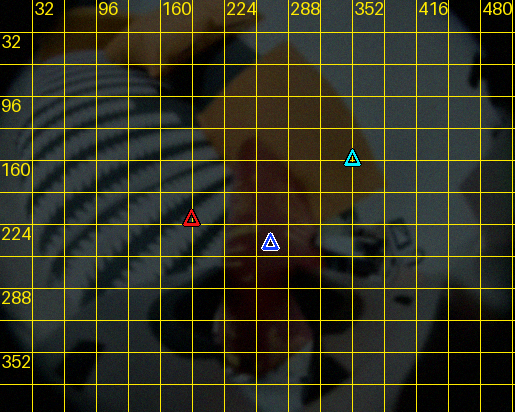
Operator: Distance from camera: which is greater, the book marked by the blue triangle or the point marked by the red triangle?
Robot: The point marked by the red triangle
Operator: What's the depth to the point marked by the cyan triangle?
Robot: 23.3 centimetres
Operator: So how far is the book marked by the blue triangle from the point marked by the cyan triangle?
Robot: 29.3 centimetres
